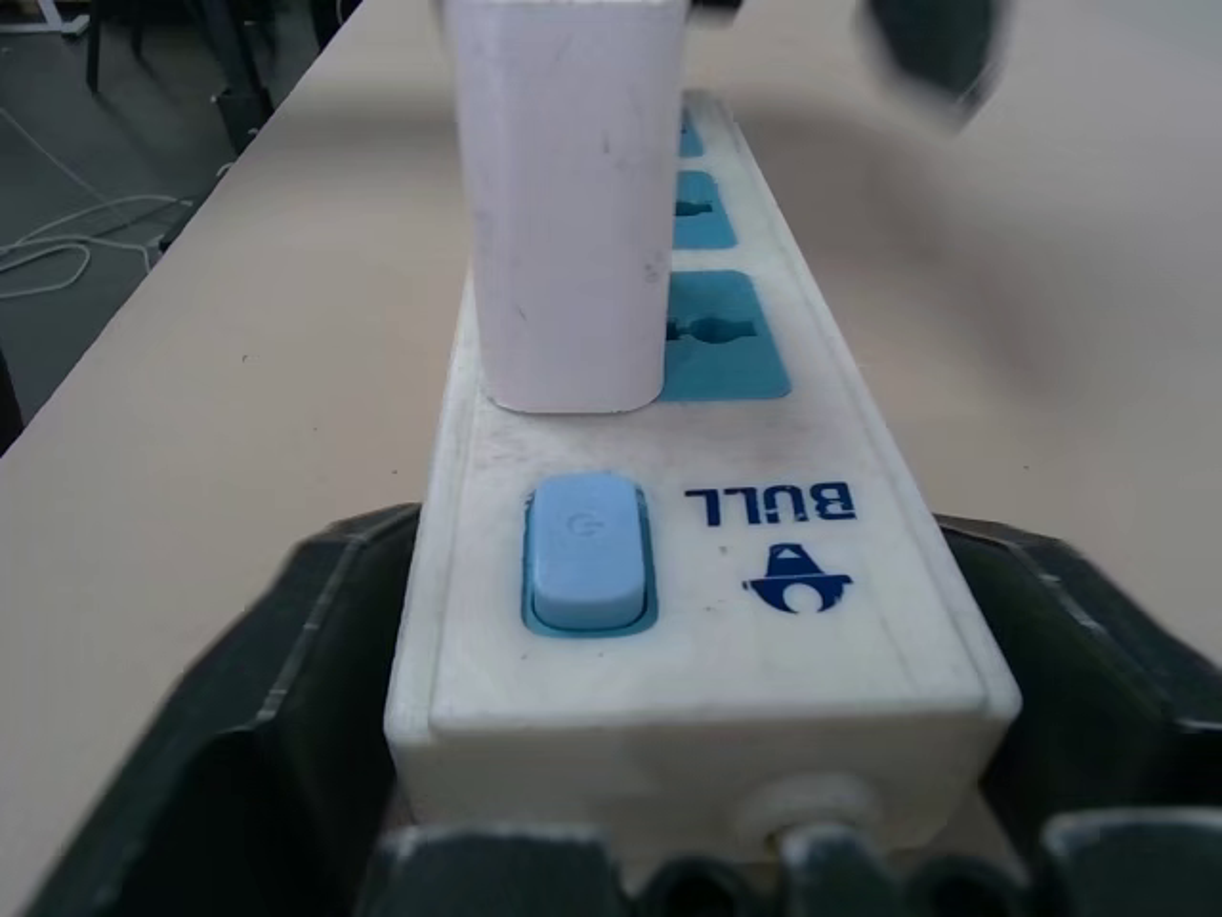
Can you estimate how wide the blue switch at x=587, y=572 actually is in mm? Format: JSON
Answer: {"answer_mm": 12}
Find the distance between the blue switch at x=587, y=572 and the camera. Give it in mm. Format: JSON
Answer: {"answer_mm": 71}
